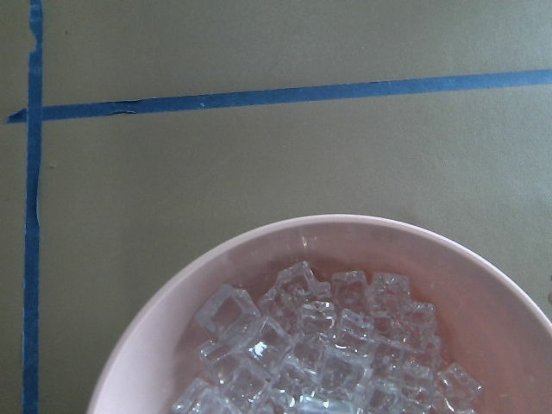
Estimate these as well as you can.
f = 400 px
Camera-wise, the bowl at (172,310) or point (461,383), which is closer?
the bowl at (172,310)
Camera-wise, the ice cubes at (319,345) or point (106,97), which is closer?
the ice cubes at (319,345)
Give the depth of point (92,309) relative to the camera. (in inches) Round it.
10 inches
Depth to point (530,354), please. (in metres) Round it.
0.17 metres
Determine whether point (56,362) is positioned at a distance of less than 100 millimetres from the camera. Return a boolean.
false
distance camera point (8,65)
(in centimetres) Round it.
28 centimetres
